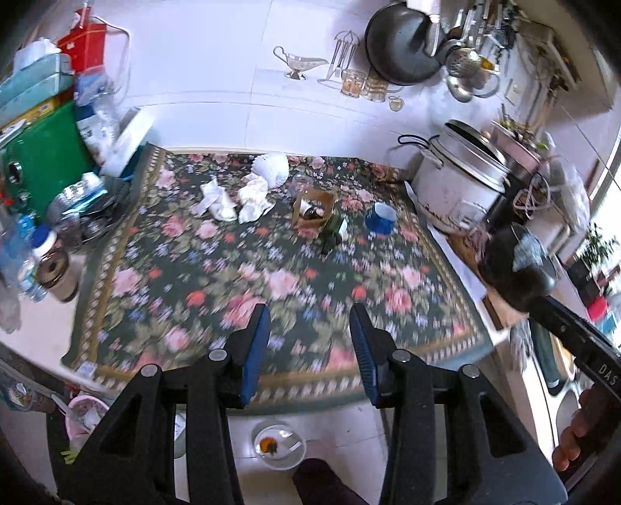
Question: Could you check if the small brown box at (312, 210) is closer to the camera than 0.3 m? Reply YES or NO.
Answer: NO

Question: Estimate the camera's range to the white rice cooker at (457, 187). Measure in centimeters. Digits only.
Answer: 48.5

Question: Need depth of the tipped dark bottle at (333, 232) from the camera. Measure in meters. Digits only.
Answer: 0.422

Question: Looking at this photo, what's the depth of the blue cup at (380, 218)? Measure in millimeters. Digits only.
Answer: 485

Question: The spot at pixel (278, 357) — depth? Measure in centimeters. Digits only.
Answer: 28.3

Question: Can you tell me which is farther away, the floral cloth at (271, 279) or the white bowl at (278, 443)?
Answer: white bowl

